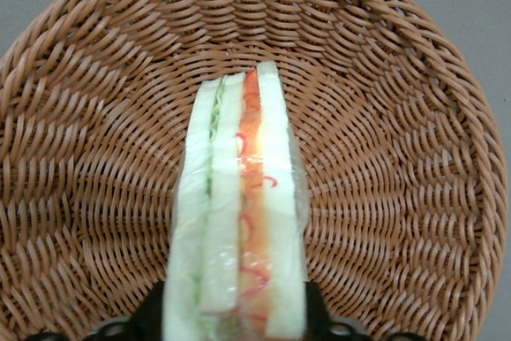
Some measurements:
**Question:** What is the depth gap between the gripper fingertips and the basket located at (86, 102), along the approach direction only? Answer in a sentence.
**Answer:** The forward offset of the basket located at (86, 102) from the gripper's fingertips along the gripper's axis is 5.8 cm.

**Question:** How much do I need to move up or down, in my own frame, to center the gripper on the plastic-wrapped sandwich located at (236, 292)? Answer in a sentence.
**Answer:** From the hand camera's perspective, the plastic-wrapped sandwich located at (236, 292) is offset from the gripper centerline by 1.7 cm up.

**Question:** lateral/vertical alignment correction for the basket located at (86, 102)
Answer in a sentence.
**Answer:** Pointing the fingers straight at the basket located at (86, 102) calls for a shift of 9.4 cm left and 9.5 cm up.

